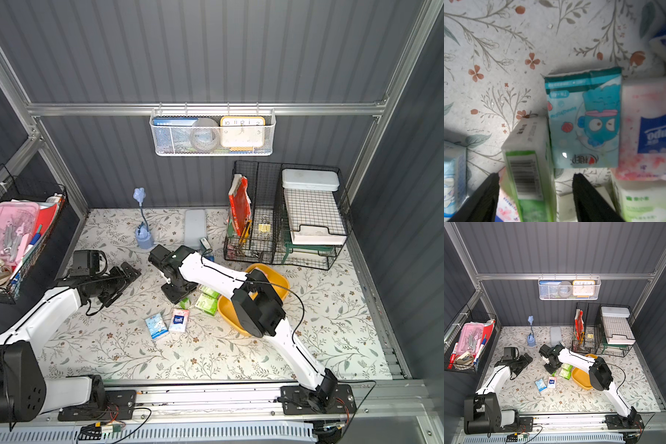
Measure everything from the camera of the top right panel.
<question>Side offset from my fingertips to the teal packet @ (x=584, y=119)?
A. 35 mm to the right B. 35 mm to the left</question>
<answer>A</answer>
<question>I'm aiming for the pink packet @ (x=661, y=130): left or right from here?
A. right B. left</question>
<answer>A</answer>
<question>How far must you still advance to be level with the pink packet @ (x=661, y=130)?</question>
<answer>12 mm.</answer>
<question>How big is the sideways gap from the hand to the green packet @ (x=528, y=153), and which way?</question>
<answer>6 mm to the left.</answer>
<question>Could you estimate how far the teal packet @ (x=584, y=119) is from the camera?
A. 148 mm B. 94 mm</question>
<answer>B</answer>
